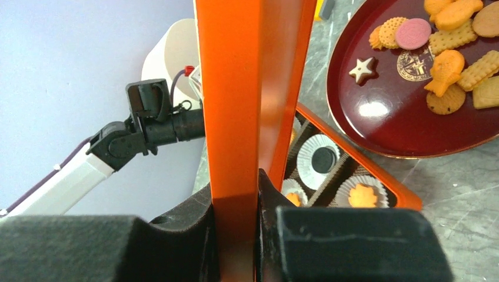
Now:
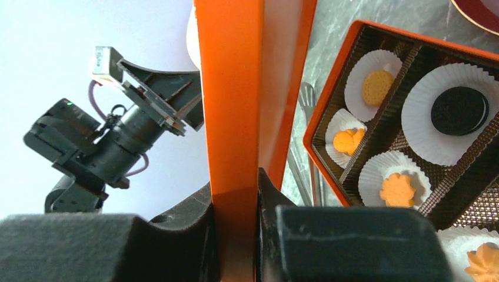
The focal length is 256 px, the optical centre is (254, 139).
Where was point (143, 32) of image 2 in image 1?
[99, 61]
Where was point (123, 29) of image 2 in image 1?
[80, 55]
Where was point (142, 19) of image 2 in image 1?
[100, 49]
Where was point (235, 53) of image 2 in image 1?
moved
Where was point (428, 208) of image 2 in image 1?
hidden
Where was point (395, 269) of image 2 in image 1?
on the gripper
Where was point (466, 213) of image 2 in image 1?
hidden
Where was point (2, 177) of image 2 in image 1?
out of view
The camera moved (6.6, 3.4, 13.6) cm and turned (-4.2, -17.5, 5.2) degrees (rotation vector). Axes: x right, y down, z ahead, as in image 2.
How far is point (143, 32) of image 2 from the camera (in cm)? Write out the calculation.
Match in image 1: (99, 61)
Lens distortion: small
Without the rotation = (99, 61) rotated by (4.2, 17.5, -5.2) degrees = (183, 61)
Parallax in x = 183 - 143 = 40 px
Pixels from centre = 183 - 254 = -71 px
Depth = (focal length * move right - pixels from centre * move ahead) / parallax = (256 * 6.6 - (-71) * 13.6) / 40 = (1689.6 - (-965.6)) / 40 = 2655.2 / 40 = 66.4 cm
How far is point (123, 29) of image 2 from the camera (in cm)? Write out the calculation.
Match in image 1: (80, 55)
Lens distortion: small
Without the rotation = (80, 55) rotated by (4.2, 17.5, -5.2) degrees = (168, 58)
Parallax in x = 168 - 123 = 45 px
Pixels from centre = 168 - 254 = -86 px
Depth = (focal length * move right - pixels from centre * move ahead) / parallax = (256 * 6.6 - (-86) * 13.6) / 45 = (1689.6 - (-1169.6)) / 45 = 2859.2 / 45 = 63.5 cm
